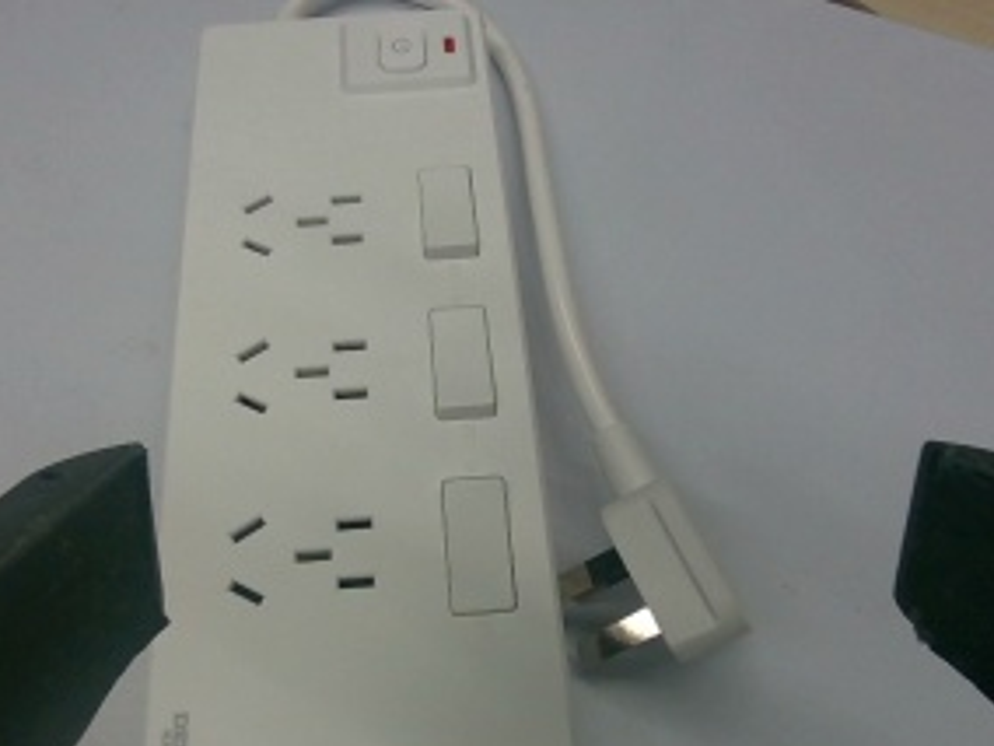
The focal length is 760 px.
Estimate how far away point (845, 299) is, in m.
0.21
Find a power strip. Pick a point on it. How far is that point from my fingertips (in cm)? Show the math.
Where the fingertips would meet: at (513, 463), depth ≈ 11.2 cm
Power strip: at (358, 670), depth ≈ 15.4 cm
Forward = object depth - fingertip depth = 15.4 - 11.2 = 4.2 cm
Right of the fingertips ≈ -2.8 cm
Down from the fingertips ≈ 4.4 cm
Total distance = √(forward² + right² + down²) = √(4.2² + (-2.8)² + 4.4²) = 6.7 cm
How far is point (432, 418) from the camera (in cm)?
17.5
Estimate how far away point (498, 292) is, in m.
0.19
